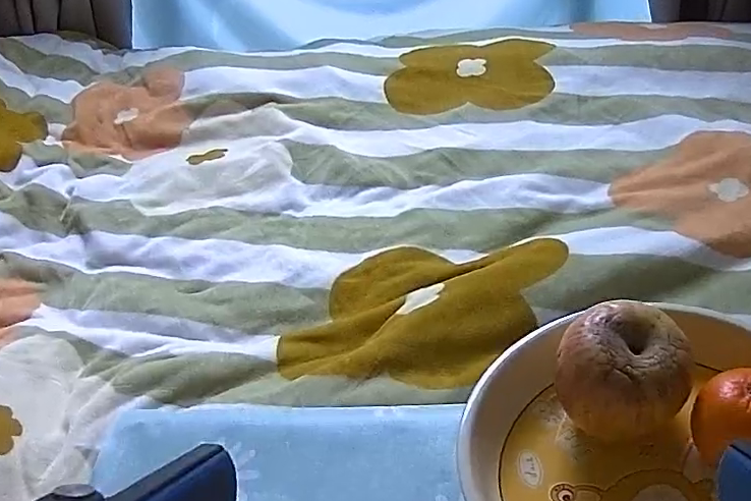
Checking the flowered bed quilt located at (x=9, y=245) against the cream bowl, the one with less depth is the cream bowl.
Side to side, the width of the wrinkled brownish apple located at (x=626, y=370) is about 0.068 metres.
The wrinkled brownish apple located at (x=626, y=370) has a depth from the camera of 0.350 metres.
